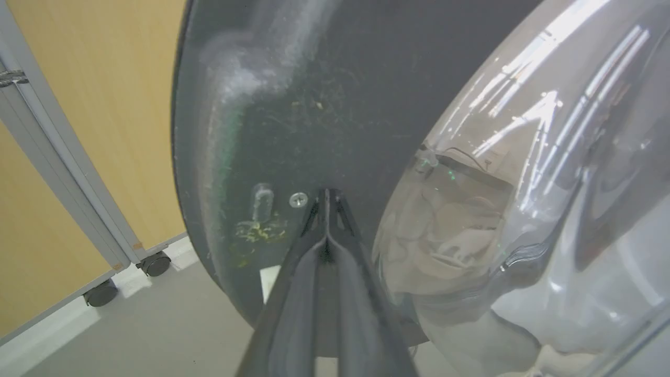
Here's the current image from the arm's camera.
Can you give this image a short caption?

Gripper at a scuffed dark surface

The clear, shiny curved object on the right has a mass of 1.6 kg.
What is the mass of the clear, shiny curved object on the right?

Its mass is 1.6 kg.

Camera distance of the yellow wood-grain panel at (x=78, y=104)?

Approximately 17.6 inches

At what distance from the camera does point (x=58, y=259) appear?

Approximately 20.9 inches

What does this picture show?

A gripper's dark jaws reach toward a scuffed dark grey surface with a curved edge, beside a shiny transparent object, with yellowish panels and black casters in the background.

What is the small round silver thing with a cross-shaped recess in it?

It is a cross-head screw.

